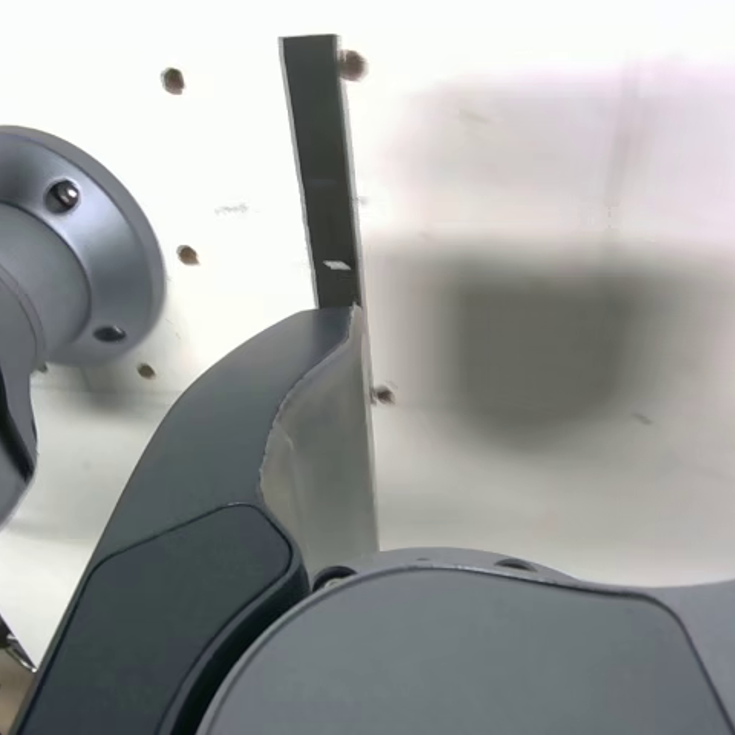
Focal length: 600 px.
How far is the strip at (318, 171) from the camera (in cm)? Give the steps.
Real span ≈ 2.0 cm
Edge pixels: (298, 174), (351, 167)
Span in the image = √((351 − 298)² + (174 − 167)²) = 53 px
Distance from the camera = focal length × real span ÷ span in the image = 600 × 2.0 ÷ 53 = 22.6 cm
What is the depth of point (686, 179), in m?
0.198
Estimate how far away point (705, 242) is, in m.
0.208
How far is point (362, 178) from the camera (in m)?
0.217
